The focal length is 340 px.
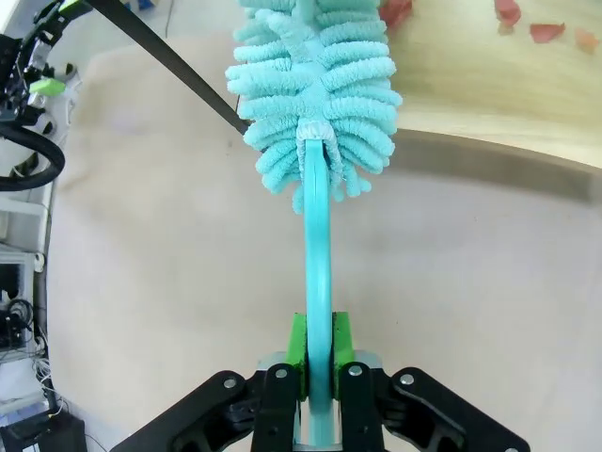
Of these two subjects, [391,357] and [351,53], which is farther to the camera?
[391,357]

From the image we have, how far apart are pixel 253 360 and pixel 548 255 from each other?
0.346m

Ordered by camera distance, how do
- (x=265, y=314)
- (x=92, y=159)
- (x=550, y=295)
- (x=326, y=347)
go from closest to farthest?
(x=326, y=347) → (x=550, y=295) → (x=265, y=314) → (x=92, y=159)

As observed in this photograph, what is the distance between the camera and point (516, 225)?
293 millimetres

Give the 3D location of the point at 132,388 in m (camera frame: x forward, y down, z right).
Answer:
(0.450, 0.232, -0.243)

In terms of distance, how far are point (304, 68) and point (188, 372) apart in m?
0.403

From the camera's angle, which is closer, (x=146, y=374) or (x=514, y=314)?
(x=514, y=314)

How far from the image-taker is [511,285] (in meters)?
0.292

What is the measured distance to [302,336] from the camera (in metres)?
0.126

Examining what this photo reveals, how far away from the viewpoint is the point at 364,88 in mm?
131

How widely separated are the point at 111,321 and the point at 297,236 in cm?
32.5

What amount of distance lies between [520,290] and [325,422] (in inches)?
11.00

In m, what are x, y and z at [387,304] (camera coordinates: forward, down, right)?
(0.336, 0.070, 0.097)

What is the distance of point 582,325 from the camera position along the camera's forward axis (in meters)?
0.257

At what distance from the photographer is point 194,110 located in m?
0.428

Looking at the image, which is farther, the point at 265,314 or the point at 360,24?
the point at 265,314

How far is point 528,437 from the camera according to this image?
0.267 m

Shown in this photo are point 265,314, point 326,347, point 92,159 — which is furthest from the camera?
point 92,159

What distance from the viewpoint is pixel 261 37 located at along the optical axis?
0.135m

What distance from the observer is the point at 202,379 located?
1.336 feet

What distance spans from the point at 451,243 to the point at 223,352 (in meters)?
0.289

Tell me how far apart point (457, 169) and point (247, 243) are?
24.4 centimetres

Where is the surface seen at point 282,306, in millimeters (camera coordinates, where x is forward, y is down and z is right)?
(375, 78, -10)
